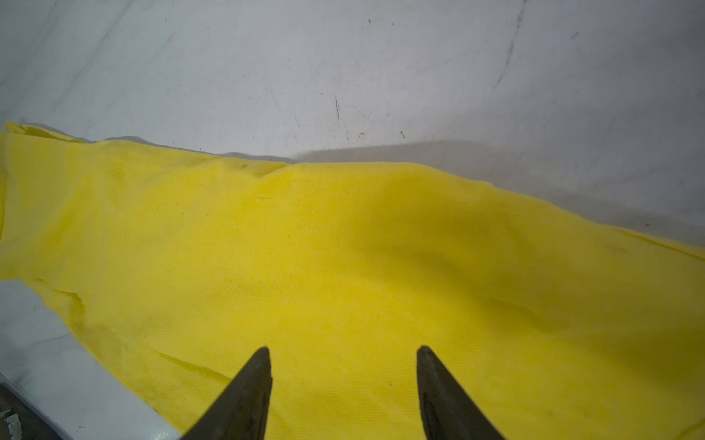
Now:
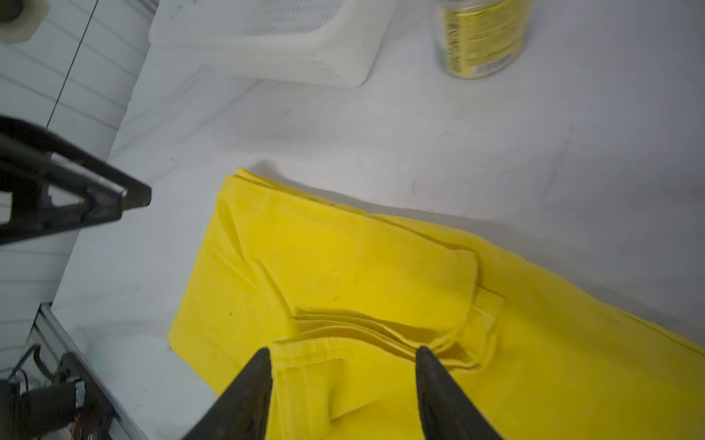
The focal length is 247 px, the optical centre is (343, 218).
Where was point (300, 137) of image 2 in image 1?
[192, 70]
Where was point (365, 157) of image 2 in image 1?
[273, 80]
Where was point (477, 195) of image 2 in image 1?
[417, 101]
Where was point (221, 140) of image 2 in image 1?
[101, 95]
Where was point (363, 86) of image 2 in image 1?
out of view
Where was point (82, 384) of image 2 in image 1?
[15, 417]
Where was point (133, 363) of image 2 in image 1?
[63, 383]
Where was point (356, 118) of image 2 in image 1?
[255, 27]
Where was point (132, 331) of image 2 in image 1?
[54, 348]
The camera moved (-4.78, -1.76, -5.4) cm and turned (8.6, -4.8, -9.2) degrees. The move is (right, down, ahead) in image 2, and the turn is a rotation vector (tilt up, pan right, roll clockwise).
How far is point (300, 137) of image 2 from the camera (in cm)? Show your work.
In image 1: (192, 70)
Lens distortion: small, but non-square pixels can throw off triangulation
Depth ≈ 31.5 cm
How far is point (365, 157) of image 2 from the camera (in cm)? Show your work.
In image 1: (273, 80)
Lens distortion: small, but non-square pixels can throw off triangulation
Depth ≈ 26.8 cm
